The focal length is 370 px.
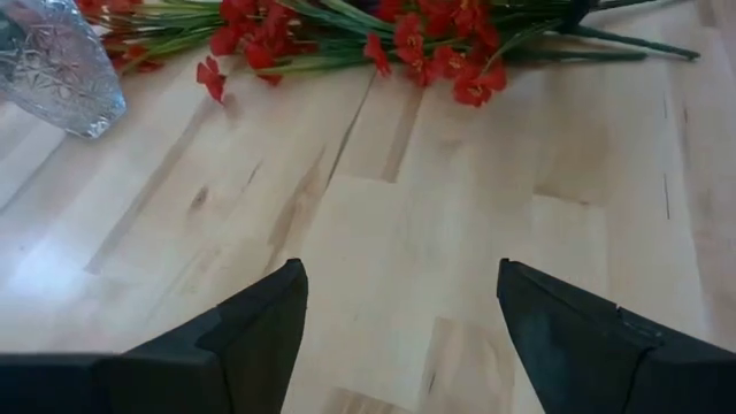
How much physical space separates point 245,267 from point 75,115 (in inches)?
7.41

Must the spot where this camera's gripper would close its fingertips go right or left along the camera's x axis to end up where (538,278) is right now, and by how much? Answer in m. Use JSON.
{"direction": "right", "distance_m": 0.031}

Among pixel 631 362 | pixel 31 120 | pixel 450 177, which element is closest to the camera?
pixel 631 362

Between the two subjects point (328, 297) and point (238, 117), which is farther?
point (238, 117)

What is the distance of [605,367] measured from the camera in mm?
65

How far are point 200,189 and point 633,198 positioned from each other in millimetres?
287

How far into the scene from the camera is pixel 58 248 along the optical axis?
245 mm

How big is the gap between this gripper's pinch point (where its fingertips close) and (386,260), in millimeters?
113

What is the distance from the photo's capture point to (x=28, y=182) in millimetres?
279

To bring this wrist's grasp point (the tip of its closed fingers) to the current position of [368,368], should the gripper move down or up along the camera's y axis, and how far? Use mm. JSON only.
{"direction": "down", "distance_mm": 62}

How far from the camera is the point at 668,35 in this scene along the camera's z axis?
0.31 metres

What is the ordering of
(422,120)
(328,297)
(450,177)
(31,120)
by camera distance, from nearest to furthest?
1. (328,297)
2. (450,177)
3. (422,120)
4. (31,120)

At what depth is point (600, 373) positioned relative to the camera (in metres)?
0.07

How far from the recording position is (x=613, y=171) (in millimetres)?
243

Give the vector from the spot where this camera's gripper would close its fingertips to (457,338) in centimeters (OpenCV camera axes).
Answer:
(3.5, 4.8, 8.6)

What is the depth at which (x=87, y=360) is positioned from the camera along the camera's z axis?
1.36 inches

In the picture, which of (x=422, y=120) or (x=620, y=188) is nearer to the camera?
(x=620, y=188)

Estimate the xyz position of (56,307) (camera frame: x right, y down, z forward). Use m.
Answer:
(-0.190, 0.059, 0.223)

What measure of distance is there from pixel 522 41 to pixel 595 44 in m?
0.06

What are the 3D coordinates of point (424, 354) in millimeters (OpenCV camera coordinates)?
(28, 75, 192)

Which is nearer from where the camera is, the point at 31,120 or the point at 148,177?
the point at 148,177

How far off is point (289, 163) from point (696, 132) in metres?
0.28

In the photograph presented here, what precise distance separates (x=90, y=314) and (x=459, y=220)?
0.23 meters

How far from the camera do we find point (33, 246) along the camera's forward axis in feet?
0.81

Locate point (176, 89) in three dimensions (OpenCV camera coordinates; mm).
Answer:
(-171, -106, 324)

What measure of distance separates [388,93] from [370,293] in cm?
16.6

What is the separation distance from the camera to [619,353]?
2.43 inches
